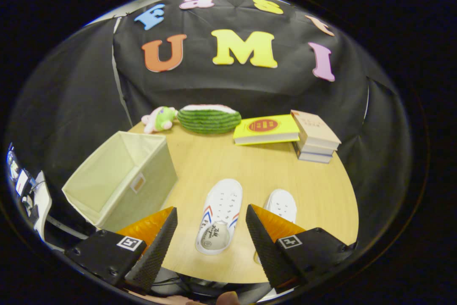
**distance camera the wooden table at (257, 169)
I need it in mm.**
432 millimeters

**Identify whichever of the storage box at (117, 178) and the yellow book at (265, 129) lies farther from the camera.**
The yellow book

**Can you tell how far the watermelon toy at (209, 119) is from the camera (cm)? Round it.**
56 centimeters

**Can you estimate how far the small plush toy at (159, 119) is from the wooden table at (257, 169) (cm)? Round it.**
52 centimeters

